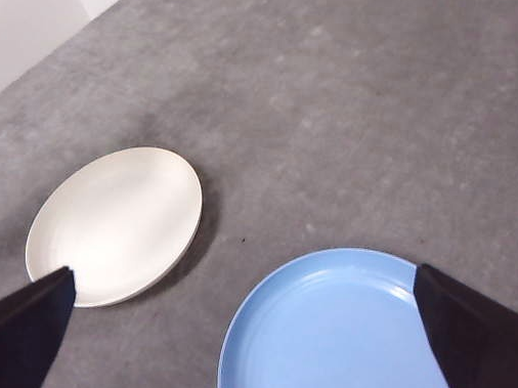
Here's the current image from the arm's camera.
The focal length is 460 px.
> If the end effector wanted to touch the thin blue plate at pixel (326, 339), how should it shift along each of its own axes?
right 65 mm, then down 193 mm, then forward 196 mm
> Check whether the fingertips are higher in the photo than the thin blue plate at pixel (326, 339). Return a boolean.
true
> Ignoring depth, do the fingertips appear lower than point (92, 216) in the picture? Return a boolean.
true
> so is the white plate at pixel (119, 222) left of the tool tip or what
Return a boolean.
true
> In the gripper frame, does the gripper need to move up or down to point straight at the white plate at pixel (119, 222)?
down
